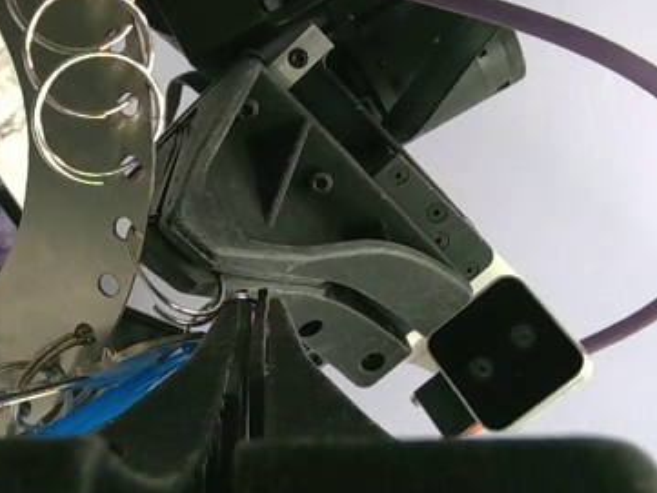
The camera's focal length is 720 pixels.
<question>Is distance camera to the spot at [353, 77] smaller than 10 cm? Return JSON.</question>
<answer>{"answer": false}</answer>
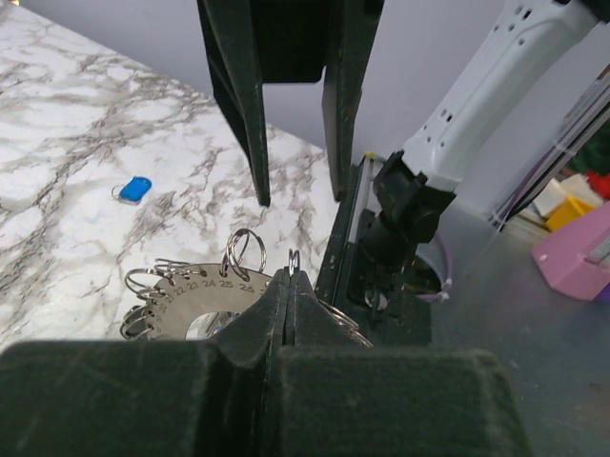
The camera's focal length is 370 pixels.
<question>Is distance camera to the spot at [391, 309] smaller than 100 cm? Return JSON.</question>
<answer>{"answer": true}</answer>
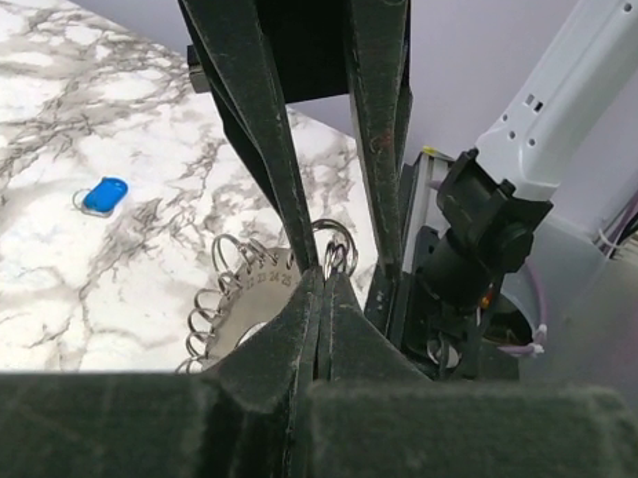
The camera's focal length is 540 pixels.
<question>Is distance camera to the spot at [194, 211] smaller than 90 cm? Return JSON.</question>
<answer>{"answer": true}</answer>
